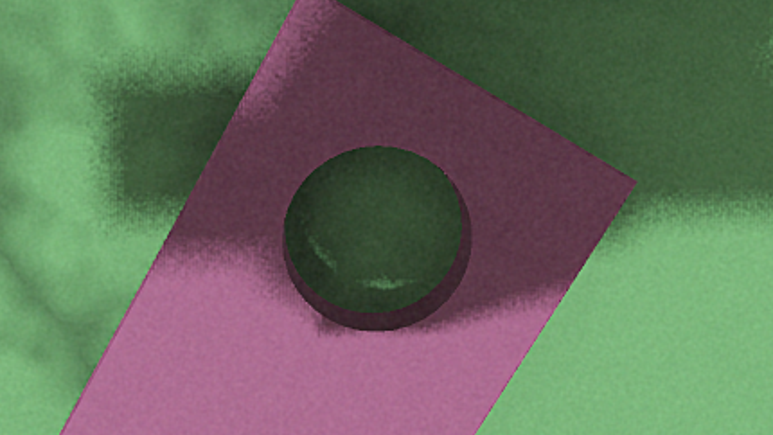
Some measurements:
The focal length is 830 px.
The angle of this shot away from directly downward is 12 degrees.
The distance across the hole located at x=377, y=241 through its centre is 3 cm.
